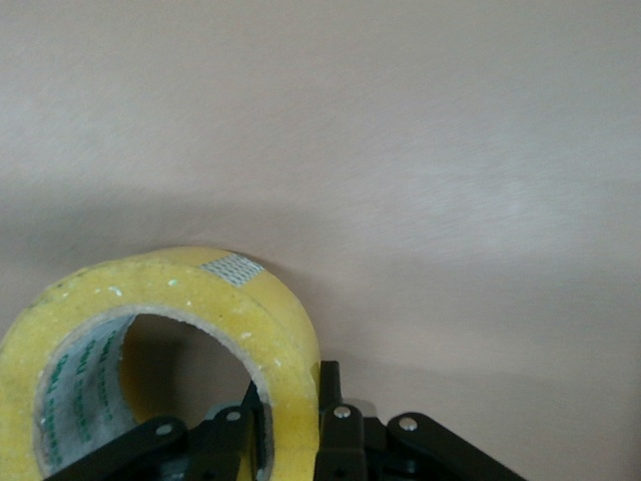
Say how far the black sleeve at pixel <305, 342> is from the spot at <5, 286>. No black sleeve in view, so I can't say.
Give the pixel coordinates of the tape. <180, 331>
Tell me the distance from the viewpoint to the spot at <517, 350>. Roughly 7.1 inches from the viewpoint.
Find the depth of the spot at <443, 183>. Looks like 6.8 inches.
